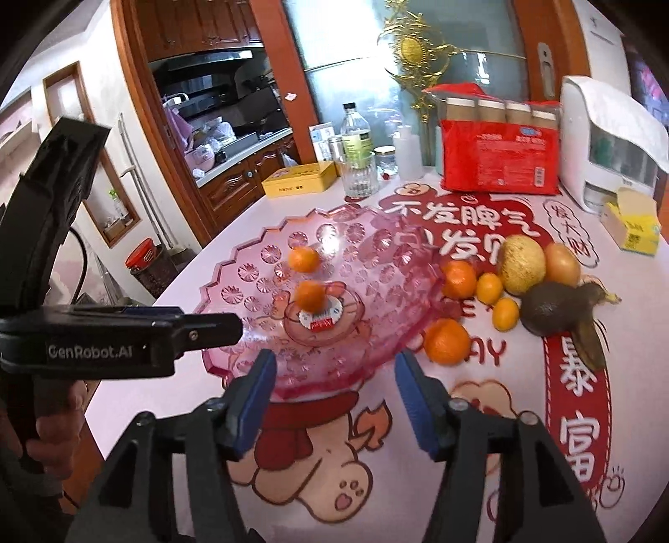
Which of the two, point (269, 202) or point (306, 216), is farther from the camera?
point (269, 202)

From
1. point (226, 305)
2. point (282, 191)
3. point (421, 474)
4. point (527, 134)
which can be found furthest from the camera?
point (282, 191)

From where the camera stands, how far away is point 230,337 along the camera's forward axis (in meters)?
0.132

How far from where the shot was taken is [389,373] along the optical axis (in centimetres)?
23.9

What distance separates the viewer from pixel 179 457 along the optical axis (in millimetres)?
201

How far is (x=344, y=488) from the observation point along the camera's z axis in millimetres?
166

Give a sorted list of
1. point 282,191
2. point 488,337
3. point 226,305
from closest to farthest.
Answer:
point 488,337
point 226,305
point 282,191

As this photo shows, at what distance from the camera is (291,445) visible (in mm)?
205

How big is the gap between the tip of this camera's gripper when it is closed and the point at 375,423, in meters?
0.120

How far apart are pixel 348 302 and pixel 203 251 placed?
40.5 centimetres

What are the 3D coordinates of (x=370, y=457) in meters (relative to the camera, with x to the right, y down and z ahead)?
(0.029, 0.145, 0.183)

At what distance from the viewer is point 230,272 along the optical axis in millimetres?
328

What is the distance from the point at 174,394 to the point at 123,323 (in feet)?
0.905

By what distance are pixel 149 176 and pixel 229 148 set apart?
559 mm

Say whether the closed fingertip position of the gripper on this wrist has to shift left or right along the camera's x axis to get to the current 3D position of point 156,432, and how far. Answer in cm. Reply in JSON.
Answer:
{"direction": "left", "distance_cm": 6.0}

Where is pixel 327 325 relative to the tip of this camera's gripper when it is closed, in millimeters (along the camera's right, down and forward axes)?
(-11, 7, 167)

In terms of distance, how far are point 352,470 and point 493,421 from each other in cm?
16.3

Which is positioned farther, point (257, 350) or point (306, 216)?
point (306, 216)

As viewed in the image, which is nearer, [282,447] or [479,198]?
[282,447]

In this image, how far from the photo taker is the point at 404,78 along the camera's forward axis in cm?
47.6

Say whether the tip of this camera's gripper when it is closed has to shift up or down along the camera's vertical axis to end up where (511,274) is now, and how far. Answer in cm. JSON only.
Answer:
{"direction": "up", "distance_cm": 5.1}

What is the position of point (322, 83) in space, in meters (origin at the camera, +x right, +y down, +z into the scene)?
(-0.039, -0.583, 0.556)

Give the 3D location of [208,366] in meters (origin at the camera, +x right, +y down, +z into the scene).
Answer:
(-0.114, 0.070, 0.201)

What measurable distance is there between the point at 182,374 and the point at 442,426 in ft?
1.113

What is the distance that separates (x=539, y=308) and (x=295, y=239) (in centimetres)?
32.8

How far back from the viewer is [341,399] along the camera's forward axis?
0.230 m

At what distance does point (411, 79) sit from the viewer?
47.1 centimetres
